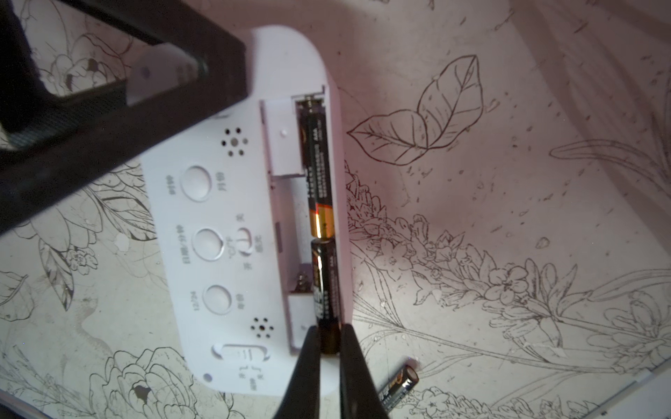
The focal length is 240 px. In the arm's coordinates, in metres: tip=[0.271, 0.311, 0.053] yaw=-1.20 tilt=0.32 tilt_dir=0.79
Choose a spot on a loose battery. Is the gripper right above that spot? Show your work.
Loose battery: pixel (397, 386)
Going straight down, the gripper lands at: (341, 282)
Error right in the picture ≈ 0.036 m
Error up in the picture ≈ -0.057 m
Picture right, in the arm's axes = (cos(yaw), sin(yaw)) = (cos(-1.20), sin(-1.20)) = (0.362, -0.932)
Picture up, in the arm's axes = (-sin(yaw), cos(yaw)) = (0.932, 0.362)
Move = error right × picture right + error up × picture up = 0.036 × (0.362, -0.932) + (-0.057) × (0.932, 0.362) = (-0.040, -0.054) m
New position = tip + move = (0.271, 0.311) + (-0.040, -0.054) = (0.231, 0.257) m
Distance to move = √((-0.040)² + (-0.054)²) = 0.067 m
Lined up (within 0.02 m)? 0.067 ≥ 0.02, so no
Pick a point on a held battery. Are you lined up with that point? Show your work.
Held battery: pixel (326, 290)
Going straight down, the gripper lands at: (341, 282)
Error right in the picture ≈ -0.002 m
Error up in the picture ≈ 0.020 m (measured in the arm's xy plane; from this camera angle, the point appears below the landing spot)
Picture right, in the arm's axes = (cos(yaw), sin(yaw)) = (cos(-1.20), sin(-1.20)) = (0.362, -0.932)
Picture up, in the arm's axes = (-sin(yaw), cos(yaw)) = (0.932, 0.362)
Move = error right × picture right + error up × picture up = -0.002 × (0.362, -0.932) + 0.020 × (0.932, 0.362) = (0.018, 0.009) m
New position = tip + move = (0.271, 0.311) + (0.018, 0.009) = (0.289, 0.320) m
Distance to move = √(0.018² + 0.009²) = 0.02012 m
Lined up (within 0.02 m)? 0.02012 ≥ 0.02, so no
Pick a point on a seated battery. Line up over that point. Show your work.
Seated battery: pixel (318, 164)
Going straight down, the gripper lands at: (341, 282)
Error right in the picture ≈ -0.006 m
Error up in the picture ≈ 0.065 m
Picture right, in the arm's axes = (cos(yaw), sin(yaw)) = (cos(-1.20), sin(-1.20)) = (0.362, -0.932)
Picture up, in the arm's axes = (-sin(yaw), cos(yaw)) = (0.932, 0.362)
Move = error right × picture right + error up × picture up = -0.006 × (0.362, -0.932) + 0.065 × (0.932, 0.362) = (0.058, 0.029) m
New position = tip + move = (0.271, 0.311) + (0.058, 0.029) = (0.329, 0.340) m
Distance to move = √(0.058² + 0.029²) = 0.065 m
Lined up to begin with (within 0.02 m)? 0.065 ≥ 0.02, so no
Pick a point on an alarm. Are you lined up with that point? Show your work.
Alarm: pixel (217, 217)
Going straight down, the gripper lands at: (341, 282)
Error right in the picture ≈ -0.043 m
Error up in the picture ≈ 0.046 m
Picture right, in the arm's axes = (cos(yaw), sin(yaw)) = (cos(-1.20), sin(-1.20)) = (0.362, -0.932)
Picture up, in the arm's axes = (-sin(yaw), cos(yaw)) = (0.932, 0.362)
Move = error right × picture right + error up × picture up = -0.043 × (0.362, -0.932) + 0.046 × (0.932, 0.362) = (0.027, 0.057) m
New position = tip + move = (0.271, 0.311) + (0.027, 0.057) = (0.298, 0.368) m
Distance to move = √(0.027² + 0.057²) = 0.063 m
Lined up (within 0.02 m)? 0.063 ≥ 0.02, so no
